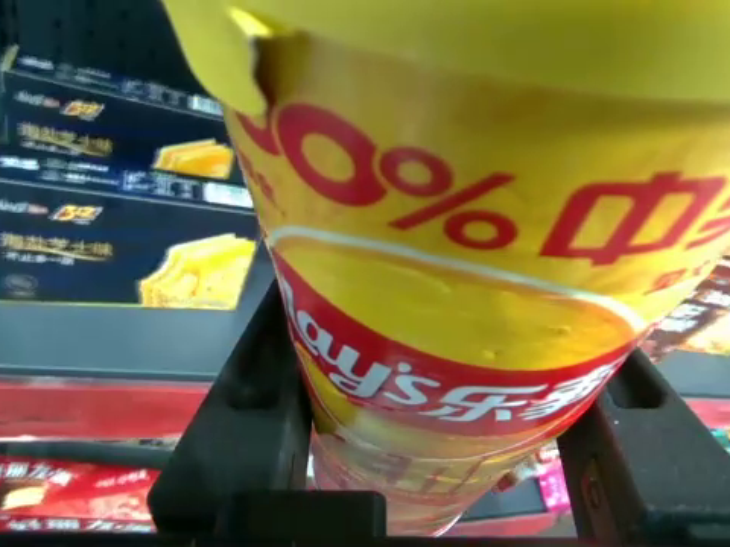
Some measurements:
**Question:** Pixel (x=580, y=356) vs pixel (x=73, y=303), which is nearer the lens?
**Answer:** The nearer one is pixel (x=580, y=356).

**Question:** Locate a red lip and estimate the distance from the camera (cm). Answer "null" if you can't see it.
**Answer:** (x=60, y=407), 32.3 centimeters

